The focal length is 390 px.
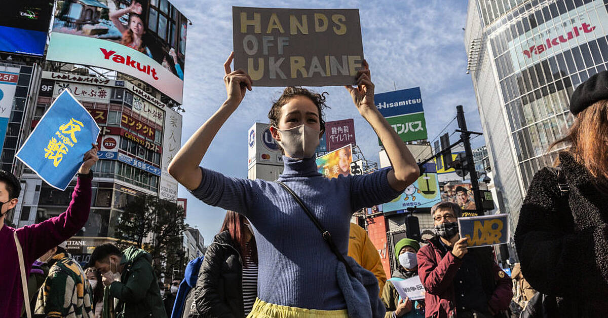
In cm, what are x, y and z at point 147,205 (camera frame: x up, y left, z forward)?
(-386, 1298, 3256)

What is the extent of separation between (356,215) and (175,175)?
35.4 meters

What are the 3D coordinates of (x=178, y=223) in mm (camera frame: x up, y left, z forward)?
(-5470, 10703, 33438)

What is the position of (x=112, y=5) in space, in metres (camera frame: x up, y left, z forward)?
(16.90, 21.12, 43.44)

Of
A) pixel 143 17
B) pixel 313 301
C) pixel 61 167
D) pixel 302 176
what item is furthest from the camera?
pixel 143 17

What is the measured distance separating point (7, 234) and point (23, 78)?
43.5 meters

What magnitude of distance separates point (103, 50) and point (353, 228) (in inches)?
1771

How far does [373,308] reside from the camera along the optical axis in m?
1.60

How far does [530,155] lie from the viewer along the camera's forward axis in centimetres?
4169

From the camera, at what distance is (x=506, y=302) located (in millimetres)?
3262

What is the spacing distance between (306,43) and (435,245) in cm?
231

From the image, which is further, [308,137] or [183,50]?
[183,50]

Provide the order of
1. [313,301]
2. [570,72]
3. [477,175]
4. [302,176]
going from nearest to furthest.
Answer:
[313,301], [302,176], [477,175], [570,72]

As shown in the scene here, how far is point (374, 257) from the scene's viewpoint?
3.73 m

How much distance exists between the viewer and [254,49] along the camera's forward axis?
2.18 m

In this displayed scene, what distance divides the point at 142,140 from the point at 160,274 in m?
15.6

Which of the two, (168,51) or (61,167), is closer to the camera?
(61,167)

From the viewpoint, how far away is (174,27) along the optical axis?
49.1 metres

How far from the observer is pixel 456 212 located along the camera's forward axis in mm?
3764

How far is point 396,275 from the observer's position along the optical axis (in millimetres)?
5039

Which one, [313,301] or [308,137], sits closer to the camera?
[313,301]

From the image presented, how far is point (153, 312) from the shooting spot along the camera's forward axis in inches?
167

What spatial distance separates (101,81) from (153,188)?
12.1 m
